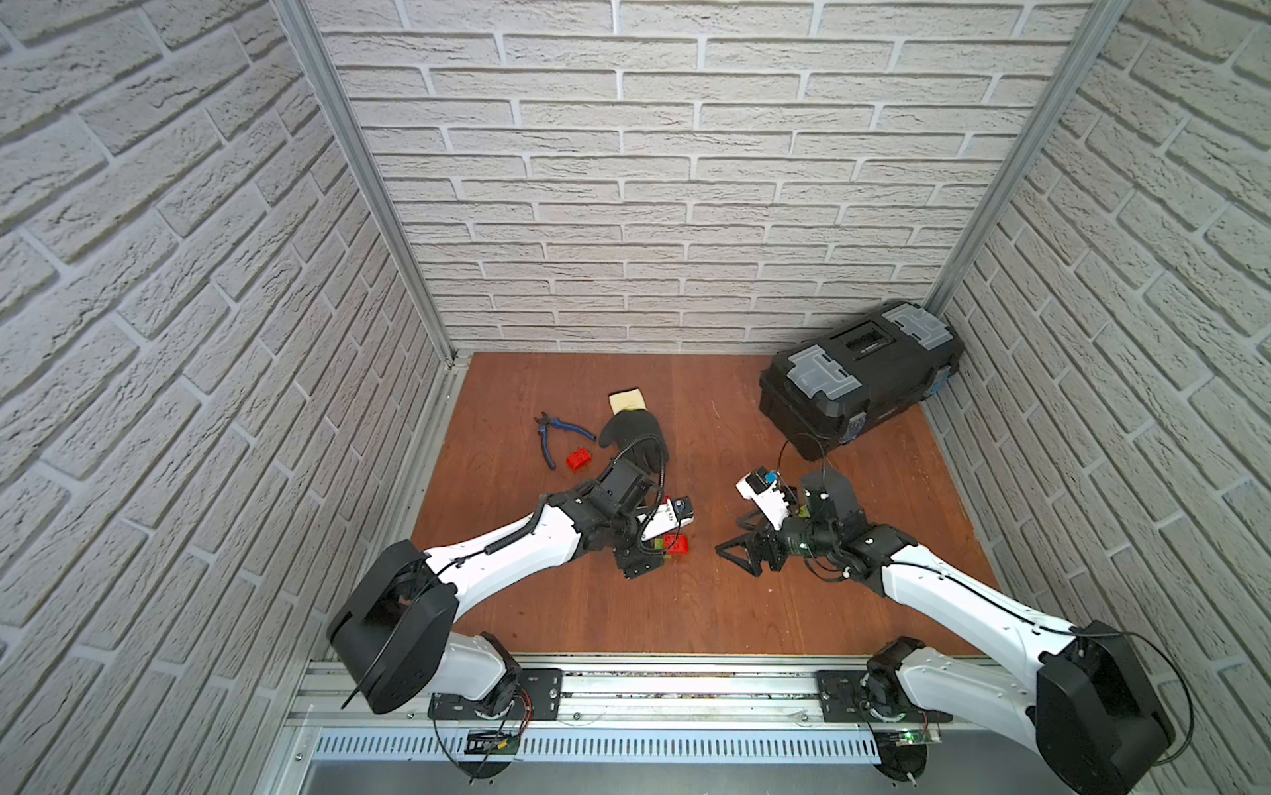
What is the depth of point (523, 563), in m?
0.526
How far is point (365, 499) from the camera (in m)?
0.926
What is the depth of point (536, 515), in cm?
56.4
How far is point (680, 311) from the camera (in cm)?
117.3
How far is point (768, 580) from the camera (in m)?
0.879
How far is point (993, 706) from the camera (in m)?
0.514
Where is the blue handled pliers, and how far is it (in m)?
(545, 423), 1.075 m
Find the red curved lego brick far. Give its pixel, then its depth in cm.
(580, 458), 101.4 cm
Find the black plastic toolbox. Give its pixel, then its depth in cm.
(824, 391), 92.5 cm
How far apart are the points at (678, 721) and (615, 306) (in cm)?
85.2
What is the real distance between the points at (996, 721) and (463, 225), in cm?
115.2
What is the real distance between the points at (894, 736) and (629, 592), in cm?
46.3
